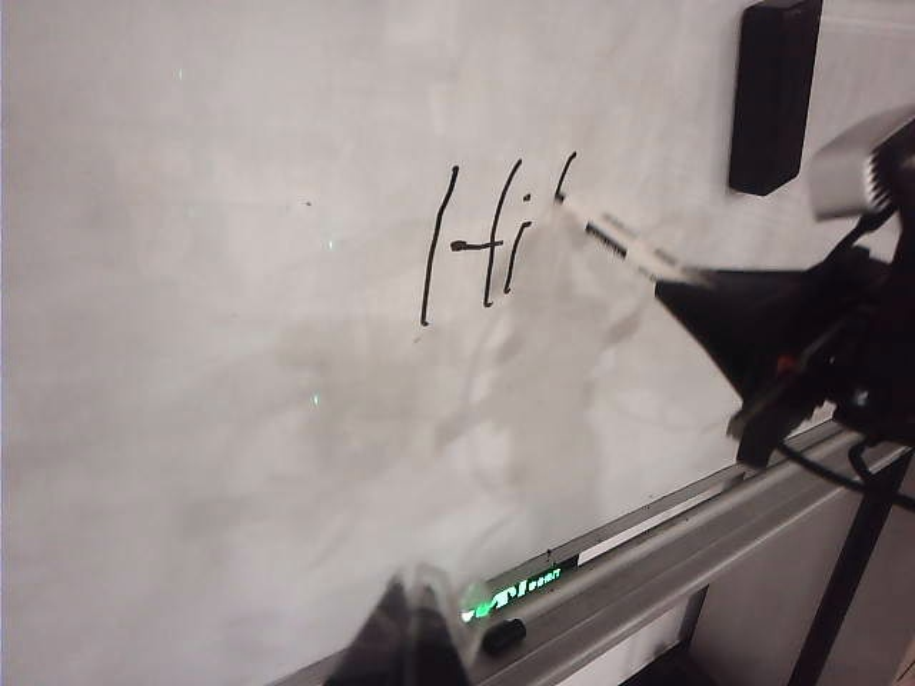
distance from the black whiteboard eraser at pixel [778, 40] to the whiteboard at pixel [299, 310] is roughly 33.0 cm
